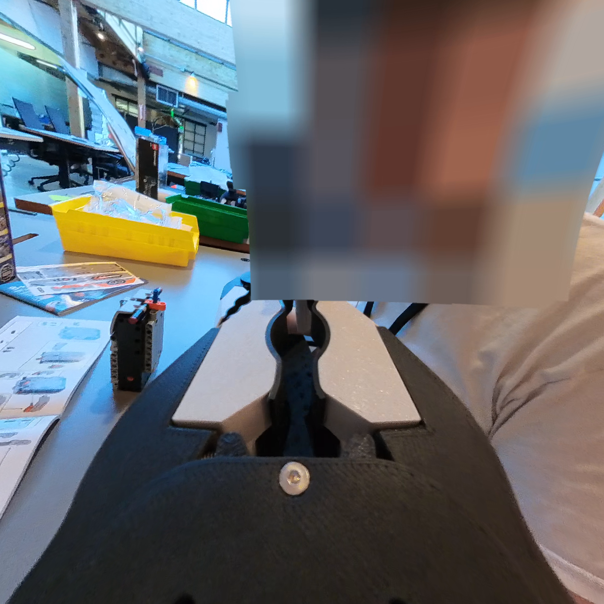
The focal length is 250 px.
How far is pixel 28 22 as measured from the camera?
4633mm

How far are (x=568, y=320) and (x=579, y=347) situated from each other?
22 mm

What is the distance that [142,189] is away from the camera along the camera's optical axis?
1.116 m

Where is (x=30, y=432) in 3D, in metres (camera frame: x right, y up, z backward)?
(-0.244, -0.118, -0.228)

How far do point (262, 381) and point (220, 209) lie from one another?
1.118 m

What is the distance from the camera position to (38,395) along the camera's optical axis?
266 mm

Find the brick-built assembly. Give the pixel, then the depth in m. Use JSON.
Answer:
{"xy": [137, 339], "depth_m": 0.282}

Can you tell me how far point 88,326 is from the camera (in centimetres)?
38.8

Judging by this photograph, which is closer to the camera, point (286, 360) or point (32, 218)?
point (286, 360)

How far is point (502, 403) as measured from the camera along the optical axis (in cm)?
22.9

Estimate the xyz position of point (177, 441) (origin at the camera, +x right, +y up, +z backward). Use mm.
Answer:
(-30, -33, -60)

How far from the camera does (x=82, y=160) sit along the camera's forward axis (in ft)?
12.389

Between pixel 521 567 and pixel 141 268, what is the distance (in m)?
0.726

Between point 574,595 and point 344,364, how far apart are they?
0.811 ft

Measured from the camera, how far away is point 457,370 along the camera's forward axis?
0.265 meters

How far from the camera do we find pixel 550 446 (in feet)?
0.633

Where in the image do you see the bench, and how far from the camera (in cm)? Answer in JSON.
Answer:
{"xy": [196, 294], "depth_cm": 57.2}

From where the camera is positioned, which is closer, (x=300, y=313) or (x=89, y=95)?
(x=300, y=313)

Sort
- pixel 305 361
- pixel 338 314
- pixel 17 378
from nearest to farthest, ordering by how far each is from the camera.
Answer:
pixel 338 314 → pixel 17 378 → pixel 305 361
